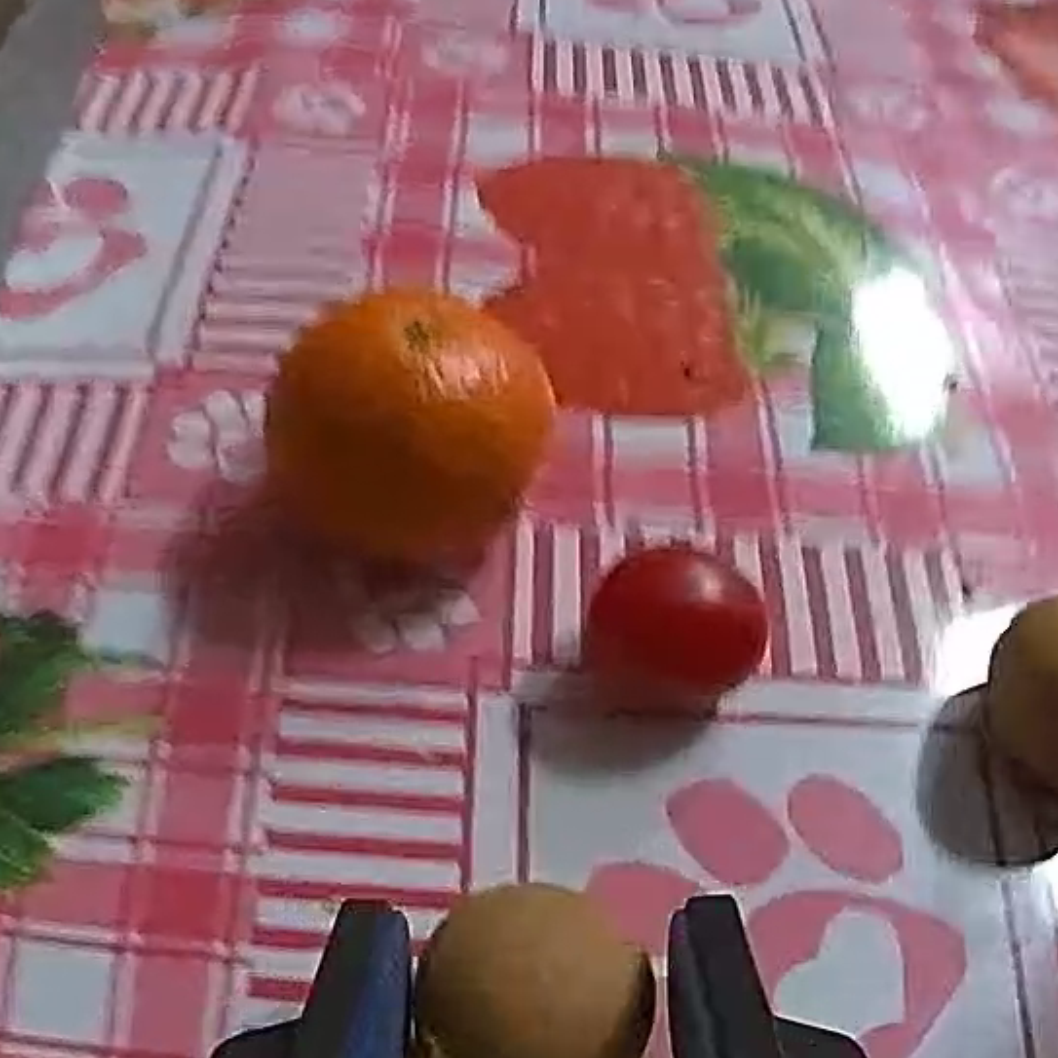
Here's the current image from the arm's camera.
Hmm, which would you say is smaller in real life, the orange near x=408, y=425 or the cherry tomato near x=677, y=624?
Answer: The cherry tomato.
I need the orange near x=408, y=425 at the cherry tomato near x=677, y=624. Do I move it left or right in the picture?
Answer: Right.
Which vertical direction in the frame gets the cherry tomato near x=677, y=624 over to the orange near x=408, y=425?
Answer: Up.
Considering the location of the cherry tomato near x=677, y=624, what displacement along the camera's left/right, up/down and forward/back would the round brown longan near x=534, y=1004 need to reach it?
Answer: 1.8 cm right, 3.6 cm up and 3.8 cm forward.
